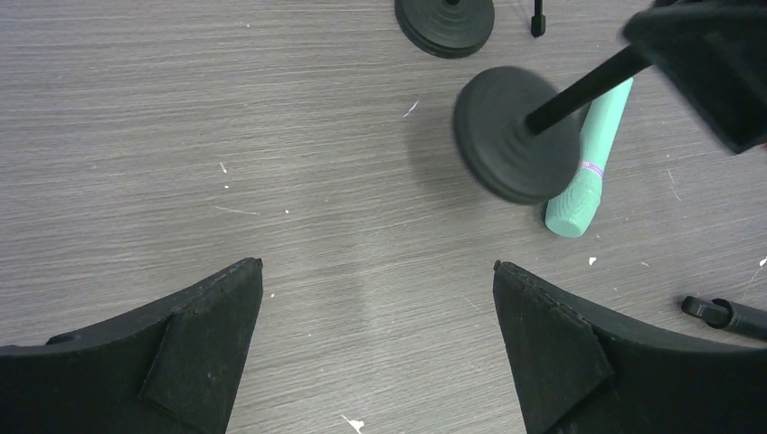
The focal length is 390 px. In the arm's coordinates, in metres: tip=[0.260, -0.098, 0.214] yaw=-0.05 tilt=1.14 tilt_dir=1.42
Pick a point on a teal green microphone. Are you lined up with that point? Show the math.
Teal green microphone: pixel (589, 173)
Where the gripper would land if it went straight down: (330, 298)
Error right in the image ≈ 0.237 m
Error up in the image ≈ 0.117 m
Image right, in the arm's axes = (cos(yaw), sin(yaw)) = (cos(-0.05), sin(-0.05)) = (0.999, -0.050)
Image up, in the arm's axes = (-sin(yaw), cos(yaw)) = (0.050, 0.999)
Move = error right · image right + error up · image up = 0.237 · (0.999, -0.050) + 0.117 · (0.050, 0.999) = (0.243, 0.105) m
Goal = tip + move = (0.260, -0.098) + (0.243, 0.105) = (0.503, 0.007) m
Distance to move = √(0.243² + 0.105²) = 0.265 m
Lined up (within 0.02 m)? 0.265 ≥ 0.02, so no
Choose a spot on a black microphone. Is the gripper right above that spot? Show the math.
Black microphone: pixel (727, 316)
Where the gripper would land if it went straight down: (330, 298)
Error right in the image ≈ 0.393 m
Error up in the image ≈ -0.015 m
Image right, in the arm's axes = (cos(yaw), sin(yaw)) = (cos(-0.05), sin(-0.05)) = (0.999, -0.050)
Image up, in the arm's axes = (-sin(yaw), cos(yaw)) = (0.050, 0.999)
Move = error right · image right + error up · image up = 0.393 · (0.999, -0.050) + (-0.015) · (0.050, 0.999) = (0.392, -0.035) m
Goal = tip + move = (0.260, -0.098) + (0.392, -0.035) = (0.652, -0.133) m
Distance to move = √(0.392² + (-0.035)²) = 0.394 m
Lined up (within 0.02 m)? 0.394 ≥ 0.02, so no
